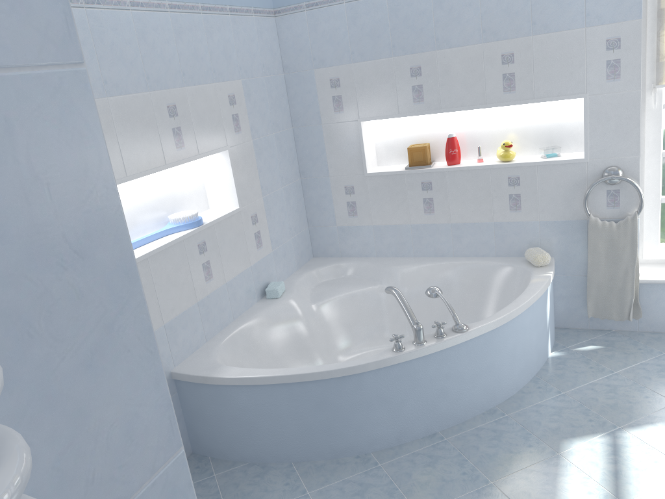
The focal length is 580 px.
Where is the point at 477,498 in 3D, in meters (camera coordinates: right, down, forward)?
(0.56, 0.96, 2.22)

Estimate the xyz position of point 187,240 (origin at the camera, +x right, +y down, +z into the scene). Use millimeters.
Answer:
(-692, -42, 2744)

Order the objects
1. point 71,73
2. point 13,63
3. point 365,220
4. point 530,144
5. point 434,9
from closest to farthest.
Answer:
point 13,63, point 71,73, point 434,9, point 530,144, point 365,220

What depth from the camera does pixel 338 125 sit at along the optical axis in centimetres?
357

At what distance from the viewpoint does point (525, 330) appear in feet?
9.32

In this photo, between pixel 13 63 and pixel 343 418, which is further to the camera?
pixel 343 418

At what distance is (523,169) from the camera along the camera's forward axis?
10.6 ft

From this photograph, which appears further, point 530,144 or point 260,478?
point 530,144

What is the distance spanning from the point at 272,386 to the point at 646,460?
60.5 inches

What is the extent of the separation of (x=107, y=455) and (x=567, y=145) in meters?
3.29

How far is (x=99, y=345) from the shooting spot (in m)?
0.43

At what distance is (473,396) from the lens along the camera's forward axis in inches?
106

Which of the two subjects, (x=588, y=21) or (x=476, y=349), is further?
(x=588, y=21)

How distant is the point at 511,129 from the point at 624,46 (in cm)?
72

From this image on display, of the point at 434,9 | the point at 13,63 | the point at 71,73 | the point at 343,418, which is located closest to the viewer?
the point at 13,63

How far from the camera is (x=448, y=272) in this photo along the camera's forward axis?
3.48m

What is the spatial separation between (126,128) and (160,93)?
0.94 ft

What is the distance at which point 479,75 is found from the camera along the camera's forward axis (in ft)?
10.3

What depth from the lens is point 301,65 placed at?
11.6 ft

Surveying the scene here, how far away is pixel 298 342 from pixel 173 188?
1.08 m

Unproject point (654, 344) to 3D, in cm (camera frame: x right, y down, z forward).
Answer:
(174, 51, 310)

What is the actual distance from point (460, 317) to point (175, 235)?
1.74 m

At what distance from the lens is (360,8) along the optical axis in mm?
3288
